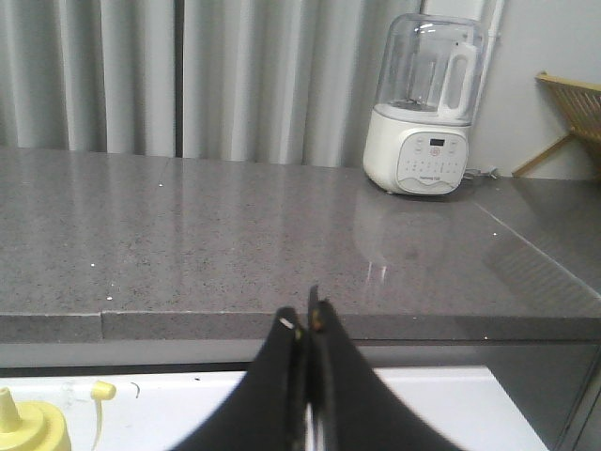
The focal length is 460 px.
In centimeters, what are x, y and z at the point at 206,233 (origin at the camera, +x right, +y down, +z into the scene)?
(-15.6, 2.8, 73.0)

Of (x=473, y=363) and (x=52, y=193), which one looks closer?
(x=473, y=363)

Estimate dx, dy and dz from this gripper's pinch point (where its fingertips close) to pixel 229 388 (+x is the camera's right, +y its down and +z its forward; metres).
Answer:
(-0.091, 0.178, 0.443)

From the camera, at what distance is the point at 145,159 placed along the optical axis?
1070mm

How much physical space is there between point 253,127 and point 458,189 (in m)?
0.516

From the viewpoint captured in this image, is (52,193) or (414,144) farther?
(414,144)

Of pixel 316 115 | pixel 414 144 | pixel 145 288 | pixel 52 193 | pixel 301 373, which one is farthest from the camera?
pixel 316 115

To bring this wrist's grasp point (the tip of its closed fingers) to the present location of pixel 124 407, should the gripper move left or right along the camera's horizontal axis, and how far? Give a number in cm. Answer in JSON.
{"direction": "left", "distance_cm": 20.3}

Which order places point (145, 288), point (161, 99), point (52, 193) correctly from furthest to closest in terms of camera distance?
point (161, 99)
point (52, 193)
point (145, 288)

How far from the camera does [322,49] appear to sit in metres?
1.119

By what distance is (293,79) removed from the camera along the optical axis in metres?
1.093

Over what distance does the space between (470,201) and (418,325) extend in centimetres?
50.1

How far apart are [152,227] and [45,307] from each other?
22.4cm

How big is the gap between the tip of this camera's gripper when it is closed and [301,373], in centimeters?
2.8

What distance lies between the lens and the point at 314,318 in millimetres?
108

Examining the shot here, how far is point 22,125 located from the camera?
40.17 inches

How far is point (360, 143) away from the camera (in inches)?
47.31

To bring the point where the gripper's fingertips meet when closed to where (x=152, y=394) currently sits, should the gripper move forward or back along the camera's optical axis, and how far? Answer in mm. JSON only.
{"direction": "forward", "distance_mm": 425}

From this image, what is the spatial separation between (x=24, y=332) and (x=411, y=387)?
18.42 inches

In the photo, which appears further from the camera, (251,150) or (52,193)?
(251,150)

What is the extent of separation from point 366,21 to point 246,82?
315 millimetres

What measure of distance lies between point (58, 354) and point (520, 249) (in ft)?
2.354

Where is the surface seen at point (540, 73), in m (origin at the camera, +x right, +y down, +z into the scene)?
(0.596, -0.358, 1.170)

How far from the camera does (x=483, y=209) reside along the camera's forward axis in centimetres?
96.7

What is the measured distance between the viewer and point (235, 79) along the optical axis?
107.5 centimetres

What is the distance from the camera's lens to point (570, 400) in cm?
68.3

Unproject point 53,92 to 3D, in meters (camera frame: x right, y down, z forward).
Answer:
(-0.561, -0.276, 1.041)
